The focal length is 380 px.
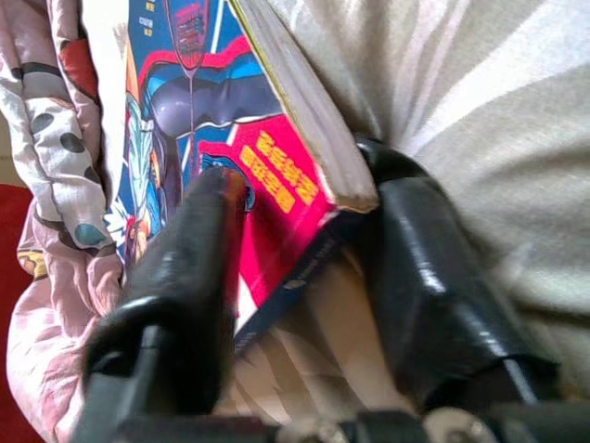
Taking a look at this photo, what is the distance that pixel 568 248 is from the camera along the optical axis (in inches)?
2.44

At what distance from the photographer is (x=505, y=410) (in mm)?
54

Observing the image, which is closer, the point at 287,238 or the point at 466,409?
the point at 466,409

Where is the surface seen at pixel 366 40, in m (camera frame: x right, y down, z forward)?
(0.016, -0.042, 0.085)

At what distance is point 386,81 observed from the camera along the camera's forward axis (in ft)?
0.277

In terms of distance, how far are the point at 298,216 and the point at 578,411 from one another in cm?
5.6

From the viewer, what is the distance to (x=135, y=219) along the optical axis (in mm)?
247

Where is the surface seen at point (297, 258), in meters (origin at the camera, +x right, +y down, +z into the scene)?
(0.000, 0.008, 0.083)

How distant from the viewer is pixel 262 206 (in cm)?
9.5

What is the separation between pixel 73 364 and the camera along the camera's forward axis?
34.2 cm

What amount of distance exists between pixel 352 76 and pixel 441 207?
40 millimetres

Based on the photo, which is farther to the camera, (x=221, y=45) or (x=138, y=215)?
(x=138, y=215)

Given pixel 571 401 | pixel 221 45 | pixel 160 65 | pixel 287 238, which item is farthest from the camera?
pixel 160 65

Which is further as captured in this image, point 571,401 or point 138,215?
point 138,215

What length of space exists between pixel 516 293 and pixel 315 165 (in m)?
0.045

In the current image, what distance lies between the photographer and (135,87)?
0.194 meters

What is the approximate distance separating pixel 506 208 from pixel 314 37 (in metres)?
0.061

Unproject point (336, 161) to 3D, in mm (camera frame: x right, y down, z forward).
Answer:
(8, -12, 76)

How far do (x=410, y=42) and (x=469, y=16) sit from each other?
1.3cm

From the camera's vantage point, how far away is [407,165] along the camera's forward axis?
0.078 metres

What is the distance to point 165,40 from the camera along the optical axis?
149 mm

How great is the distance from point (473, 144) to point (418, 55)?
0.023 m

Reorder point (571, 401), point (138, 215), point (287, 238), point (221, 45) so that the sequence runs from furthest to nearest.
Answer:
1. point (138, 215)
2. point (221, 45)
3. point (287, 238)
4. point (571, 401)
